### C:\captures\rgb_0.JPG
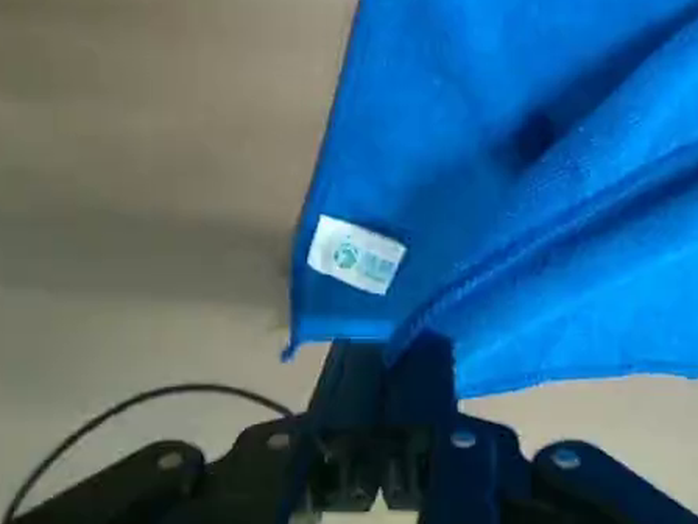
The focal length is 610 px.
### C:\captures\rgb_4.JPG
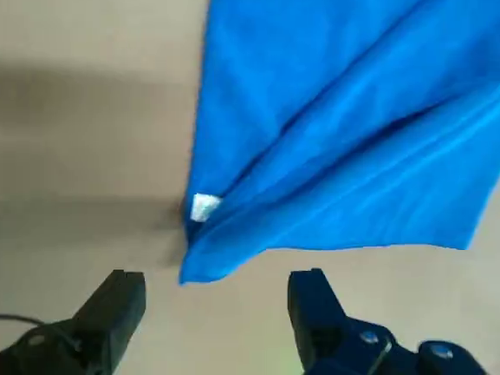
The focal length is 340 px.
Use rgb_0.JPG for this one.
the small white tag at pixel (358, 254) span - 4 cm
